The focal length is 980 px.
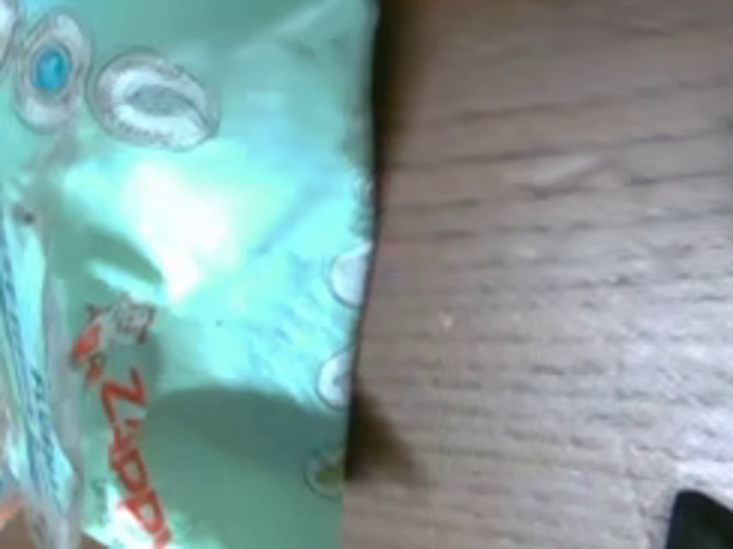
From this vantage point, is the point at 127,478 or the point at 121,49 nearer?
the point at 121,49

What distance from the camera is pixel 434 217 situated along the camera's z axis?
138mm

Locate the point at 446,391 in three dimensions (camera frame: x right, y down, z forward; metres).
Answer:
(0.011, 0.018, 0.150)

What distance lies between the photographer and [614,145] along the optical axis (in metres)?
0.123

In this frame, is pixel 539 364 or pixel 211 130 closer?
pixel 211 130

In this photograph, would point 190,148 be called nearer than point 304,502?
Yes

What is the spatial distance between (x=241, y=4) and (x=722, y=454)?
85 mm

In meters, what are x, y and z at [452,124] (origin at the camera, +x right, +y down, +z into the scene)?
(0.011, -0.020, 0.131)

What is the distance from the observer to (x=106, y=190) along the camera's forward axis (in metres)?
0.118

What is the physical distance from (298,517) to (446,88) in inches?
2.43

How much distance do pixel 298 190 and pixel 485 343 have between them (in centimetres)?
4.1

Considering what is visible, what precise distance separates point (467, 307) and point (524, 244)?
14 mm

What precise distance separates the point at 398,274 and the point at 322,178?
3.1cm

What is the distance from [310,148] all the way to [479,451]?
2.37 inches

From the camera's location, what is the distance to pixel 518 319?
13.9cm

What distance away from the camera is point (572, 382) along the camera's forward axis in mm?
140

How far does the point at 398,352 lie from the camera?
151mm

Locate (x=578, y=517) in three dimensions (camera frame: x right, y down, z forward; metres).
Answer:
(0.030, 0.036, 0.149)

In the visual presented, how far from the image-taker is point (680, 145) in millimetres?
119

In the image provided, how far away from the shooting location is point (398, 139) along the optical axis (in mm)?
135

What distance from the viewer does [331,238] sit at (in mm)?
122
